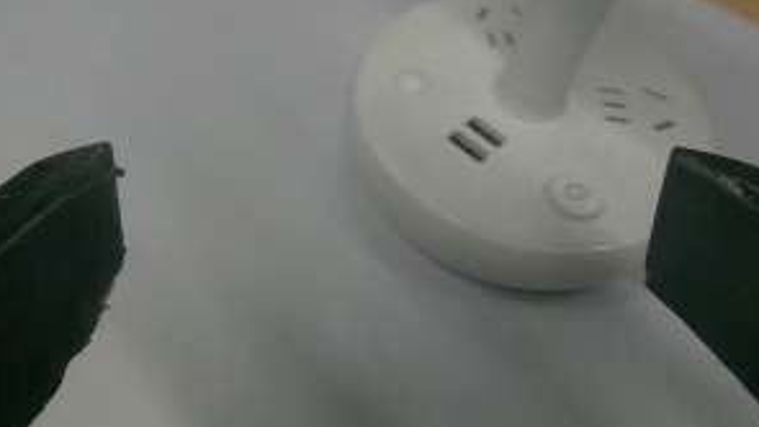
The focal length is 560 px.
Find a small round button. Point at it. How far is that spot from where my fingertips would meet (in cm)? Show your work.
Where the fingertips would meet: pixel (370, 168), depth ~ 11.2 cm
Small round button: pixel (575, 194), depth ~ 16.2 cm
Forward = object depth - fingertip depth = 16.2 - 11.2 = 5.0 cm
Right of the fingertips ~ 6.4 cm
Down from the fingertips ~ 1.0 cm
Total distance = sqrt(forward**2 + right**2 + down**2) = sqrt(5.0**2 + 6.4**2 + 1.0**2) = 8.2 cm
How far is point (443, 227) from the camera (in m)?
0.16
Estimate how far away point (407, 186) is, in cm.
16.5
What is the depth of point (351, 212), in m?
0.19
